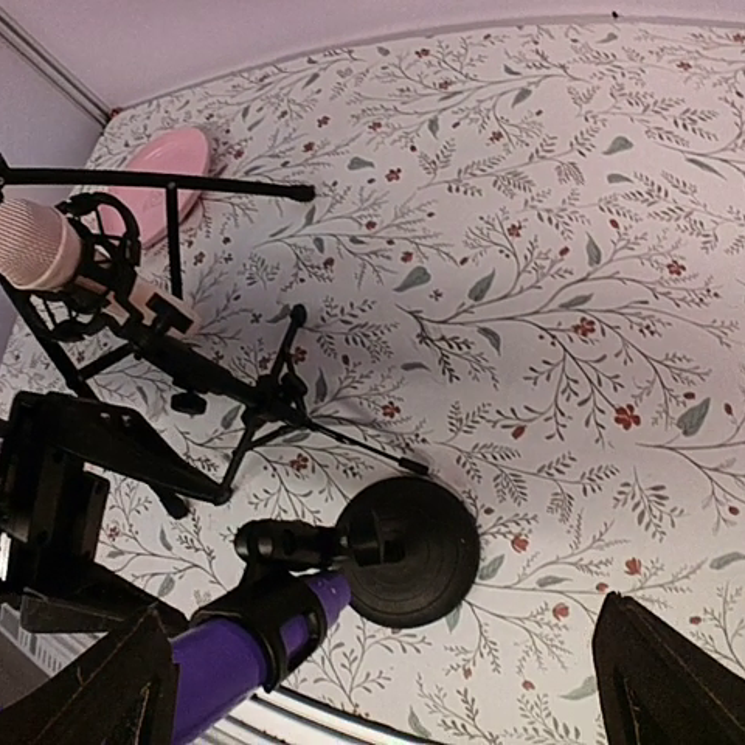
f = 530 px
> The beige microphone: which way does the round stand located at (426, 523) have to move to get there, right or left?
left
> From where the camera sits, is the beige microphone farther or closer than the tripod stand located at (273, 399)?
closer
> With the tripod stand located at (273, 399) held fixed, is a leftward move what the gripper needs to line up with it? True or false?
true
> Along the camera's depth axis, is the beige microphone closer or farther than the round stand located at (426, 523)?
closer
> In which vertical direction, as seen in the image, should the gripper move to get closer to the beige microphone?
up
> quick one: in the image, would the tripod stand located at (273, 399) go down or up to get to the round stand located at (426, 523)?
down
